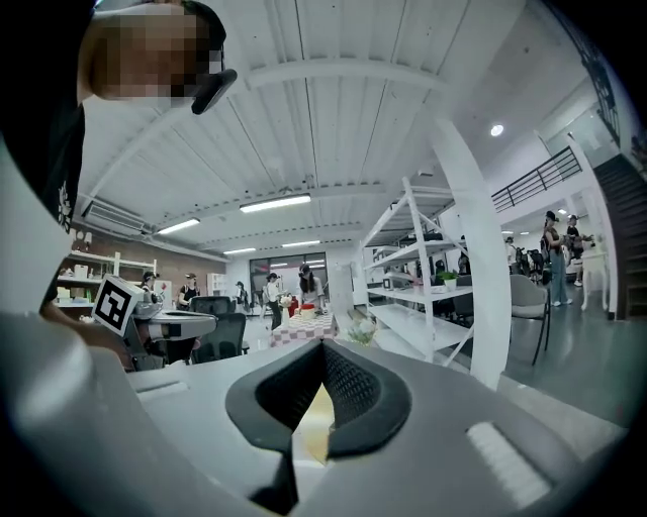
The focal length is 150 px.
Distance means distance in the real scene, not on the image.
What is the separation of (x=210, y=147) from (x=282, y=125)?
0.943 m

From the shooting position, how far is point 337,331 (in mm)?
2140

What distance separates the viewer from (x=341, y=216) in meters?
3.919

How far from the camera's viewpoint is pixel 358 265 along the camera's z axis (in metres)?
5.604

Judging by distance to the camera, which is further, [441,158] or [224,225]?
[224,225]

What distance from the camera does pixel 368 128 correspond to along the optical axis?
56.34 inches

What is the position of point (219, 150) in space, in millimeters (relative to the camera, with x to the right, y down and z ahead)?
(-1301, -1401, 1455)

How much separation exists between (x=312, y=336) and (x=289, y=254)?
423.2 centimetres

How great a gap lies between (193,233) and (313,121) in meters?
4.378

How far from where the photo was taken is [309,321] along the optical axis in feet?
5.832

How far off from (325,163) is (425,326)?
8.203ft

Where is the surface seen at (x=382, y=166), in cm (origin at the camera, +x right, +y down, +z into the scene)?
(94.2, -151.7, 209.5)

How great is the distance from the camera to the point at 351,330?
2.247 feet

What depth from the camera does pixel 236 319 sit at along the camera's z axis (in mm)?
1071

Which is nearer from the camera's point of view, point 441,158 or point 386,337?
point 441,158

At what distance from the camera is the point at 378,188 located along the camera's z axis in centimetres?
254.9

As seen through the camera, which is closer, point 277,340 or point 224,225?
point 277,340

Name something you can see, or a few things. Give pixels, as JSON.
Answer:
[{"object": "pale table", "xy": [316, 425]}]
